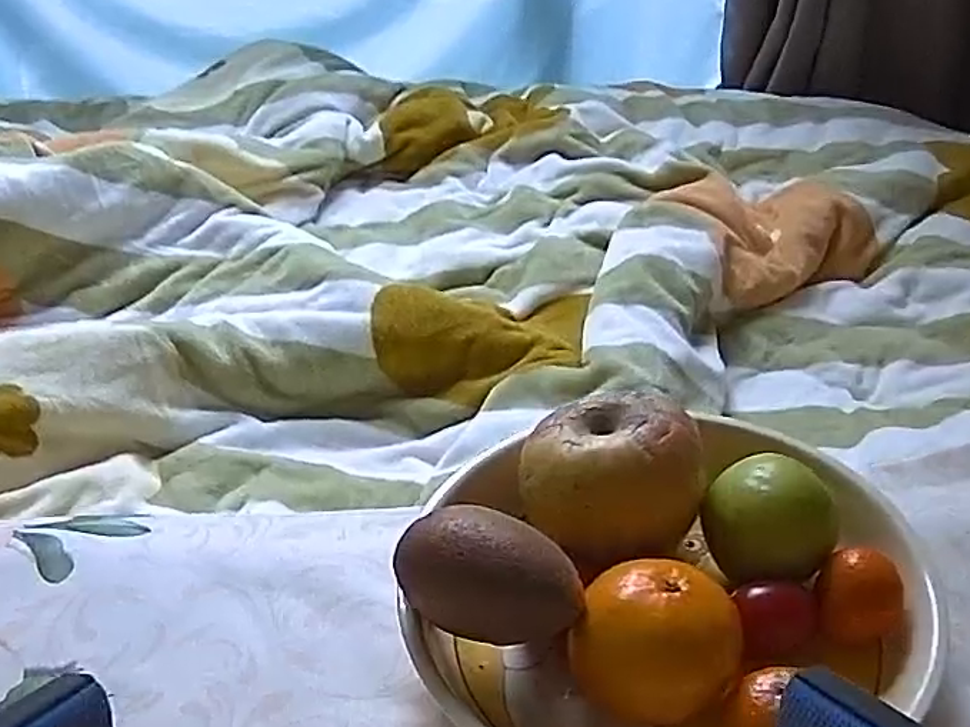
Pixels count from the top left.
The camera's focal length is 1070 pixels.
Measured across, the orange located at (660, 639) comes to 5cm.
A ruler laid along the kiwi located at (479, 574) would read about 6cm.
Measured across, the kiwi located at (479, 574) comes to 4cm.
